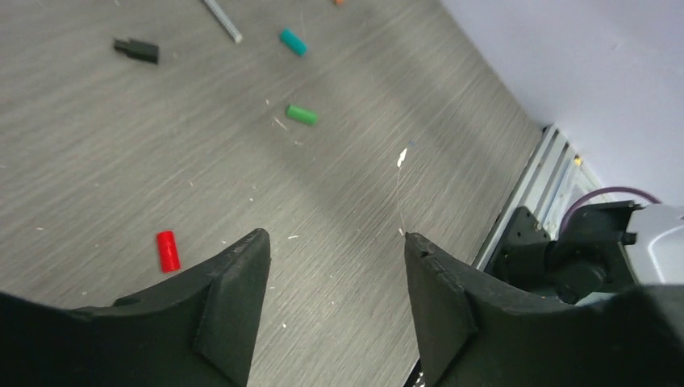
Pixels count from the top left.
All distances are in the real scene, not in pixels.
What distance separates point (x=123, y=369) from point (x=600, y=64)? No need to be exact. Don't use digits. Sixty-four centimetres
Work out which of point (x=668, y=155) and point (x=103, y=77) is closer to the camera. Point (x=103, y=77)
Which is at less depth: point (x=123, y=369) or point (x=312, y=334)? Point (x=123, y=369)
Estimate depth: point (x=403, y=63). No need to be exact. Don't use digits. Forty-six centimetres
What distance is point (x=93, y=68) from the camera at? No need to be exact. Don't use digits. Twenty-eight centimetres
